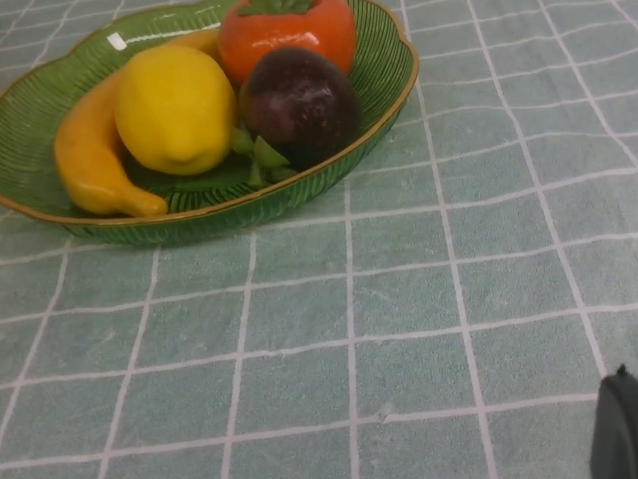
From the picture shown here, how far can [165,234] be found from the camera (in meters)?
0.329

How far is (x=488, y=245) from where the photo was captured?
0.315 metres

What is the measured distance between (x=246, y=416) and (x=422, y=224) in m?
0.128

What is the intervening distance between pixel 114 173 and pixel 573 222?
0.746 feet

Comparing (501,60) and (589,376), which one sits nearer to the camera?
(589,376)

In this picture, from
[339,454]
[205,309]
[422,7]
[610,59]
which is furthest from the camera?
[422,7]

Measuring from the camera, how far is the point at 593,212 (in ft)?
1.042

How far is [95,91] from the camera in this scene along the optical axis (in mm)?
398

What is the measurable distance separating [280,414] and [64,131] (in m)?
0.204

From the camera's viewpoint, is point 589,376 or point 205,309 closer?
point 589,376

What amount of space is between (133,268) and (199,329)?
6.1 cm

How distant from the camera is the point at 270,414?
0.269 meters

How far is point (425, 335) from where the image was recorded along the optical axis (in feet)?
0.926

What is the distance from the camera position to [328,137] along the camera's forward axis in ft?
1.147

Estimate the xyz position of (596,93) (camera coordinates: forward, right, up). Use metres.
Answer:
(0.392, 0.161, 0.085)

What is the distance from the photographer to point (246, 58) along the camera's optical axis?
0.394 meters

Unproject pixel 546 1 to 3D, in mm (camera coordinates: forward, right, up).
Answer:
(492, 164, 171)

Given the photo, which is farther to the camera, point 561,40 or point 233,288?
point 561,40

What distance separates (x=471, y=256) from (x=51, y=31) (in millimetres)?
462

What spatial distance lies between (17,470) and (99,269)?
0.110 m

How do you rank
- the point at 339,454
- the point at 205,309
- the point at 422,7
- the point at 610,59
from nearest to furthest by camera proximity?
the point at 339,454
the point at 205,309
the point at 610,59
the point at 422,7

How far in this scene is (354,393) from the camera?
0.878 feet

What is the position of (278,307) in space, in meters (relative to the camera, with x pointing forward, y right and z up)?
(0.312, -0.018, -0.031)
